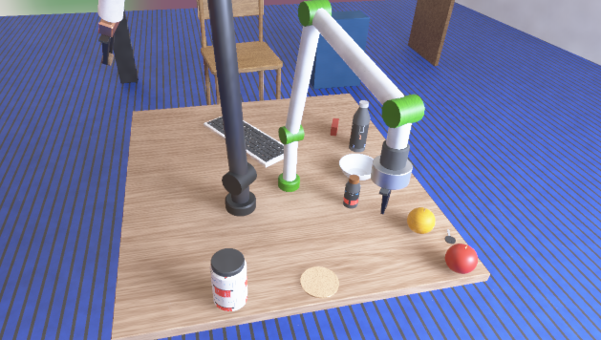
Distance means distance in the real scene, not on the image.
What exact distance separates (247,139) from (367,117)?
42.0 centimetres

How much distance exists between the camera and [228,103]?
3.368 feet

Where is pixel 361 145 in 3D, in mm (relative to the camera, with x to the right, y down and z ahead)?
(211, -84, 1499)

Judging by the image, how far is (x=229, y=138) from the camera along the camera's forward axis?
1083mm

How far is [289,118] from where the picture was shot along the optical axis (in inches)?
45.87

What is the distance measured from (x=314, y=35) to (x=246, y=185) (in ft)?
1.412

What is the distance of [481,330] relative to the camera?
1.689 metres

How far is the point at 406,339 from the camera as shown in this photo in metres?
1.636

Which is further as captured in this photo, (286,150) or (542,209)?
(542,209)

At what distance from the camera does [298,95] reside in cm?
110.5

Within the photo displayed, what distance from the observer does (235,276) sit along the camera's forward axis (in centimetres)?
88.7

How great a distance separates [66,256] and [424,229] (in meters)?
1.577

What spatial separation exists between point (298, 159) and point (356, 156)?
0.642ft

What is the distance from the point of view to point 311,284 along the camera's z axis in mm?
1025

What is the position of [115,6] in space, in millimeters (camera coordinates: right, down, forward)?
(-462, -408, 1053)
